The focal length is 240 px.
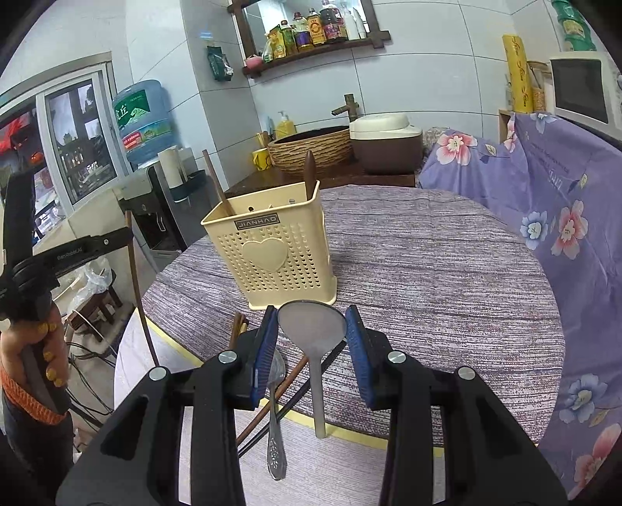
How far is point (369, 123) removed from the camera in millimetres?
626

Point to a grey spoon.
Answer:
(313,323)

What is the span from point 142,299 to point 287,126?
1.052 meters

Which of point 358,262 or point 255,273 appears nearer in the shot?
point 255,273

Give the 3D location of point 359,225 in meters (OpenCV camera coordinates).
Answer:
(0.097, -0.051, 0.479)

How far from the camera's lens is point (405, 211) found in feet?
1.591

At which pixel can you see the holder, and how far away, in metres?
(272,257), 0.283 metres

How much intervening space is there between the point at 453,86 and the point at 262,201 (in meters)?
1.101

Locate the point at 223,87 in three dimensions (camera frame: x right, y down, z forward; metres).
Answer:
(-0.429, -0.796, 0.907)

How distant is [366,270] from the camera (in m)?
0.363

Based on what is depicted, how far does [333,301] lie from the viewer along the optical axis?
32.2 cm

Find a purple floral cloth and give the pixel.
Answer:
(564, 218)

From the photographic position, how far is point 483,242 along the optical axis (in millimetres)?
335

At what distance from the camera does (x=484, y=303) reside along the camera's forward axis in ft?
0.804

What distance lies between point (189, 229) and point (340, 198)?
2.517ft

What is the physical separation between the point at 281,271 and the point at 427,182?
0.586m

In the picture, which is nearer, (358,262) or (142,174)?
(358,262)

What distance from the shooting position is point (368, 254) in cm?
39.5

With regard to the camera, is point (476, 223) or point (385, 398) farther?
point (476, 223)

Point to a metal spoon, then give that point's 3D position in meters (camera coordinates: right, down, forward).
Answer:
(276, 449), at (-0.035, 0.192, 0.171)

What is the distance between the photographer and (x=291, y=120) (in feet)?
3.765
